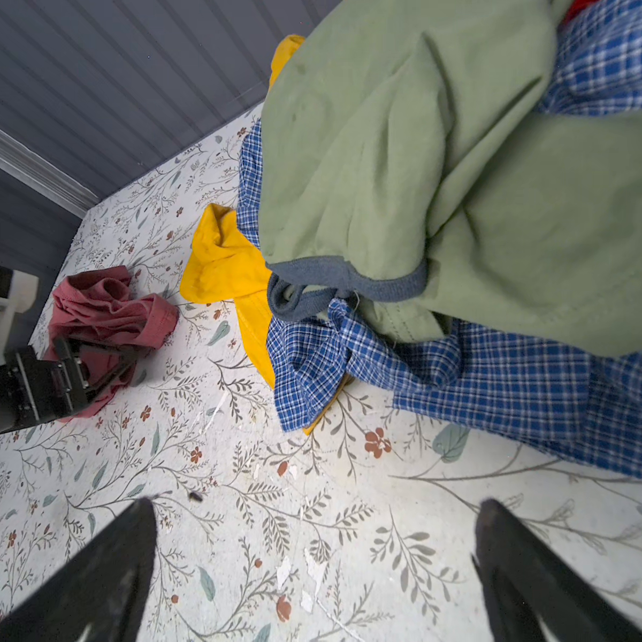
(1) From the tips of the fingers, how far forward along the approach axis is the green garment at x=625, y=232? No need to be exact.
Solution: 5 cm
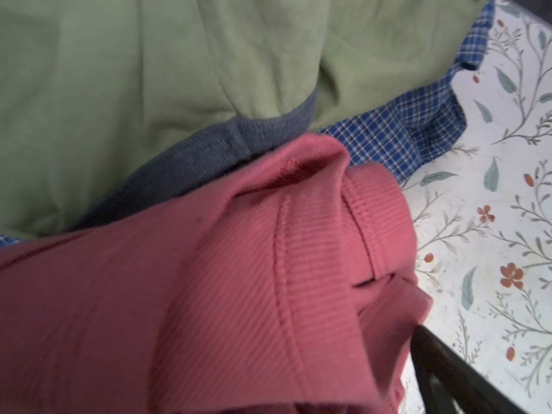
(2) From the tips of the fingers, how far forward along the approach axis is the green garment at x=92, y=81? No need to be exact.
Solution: 2 cm
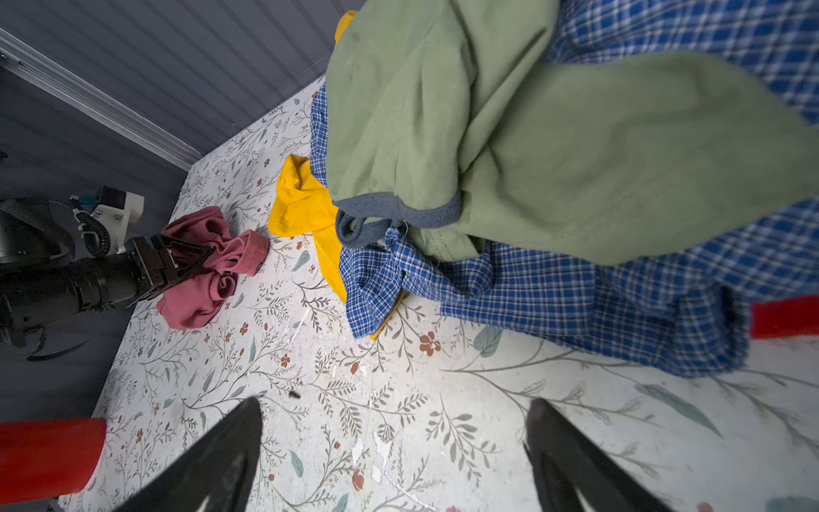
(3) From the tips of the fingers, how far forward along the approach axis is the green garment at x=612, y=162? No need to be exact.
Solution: 5 cm
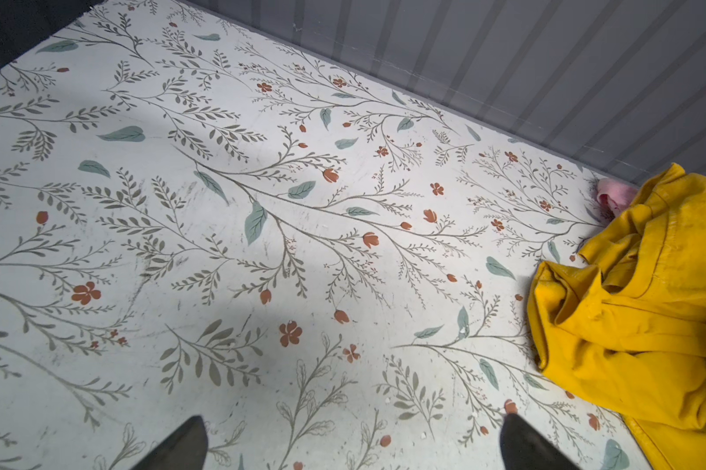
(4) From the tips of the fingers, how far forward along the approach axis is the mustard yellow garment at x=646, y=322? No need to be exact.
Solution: 16 cm
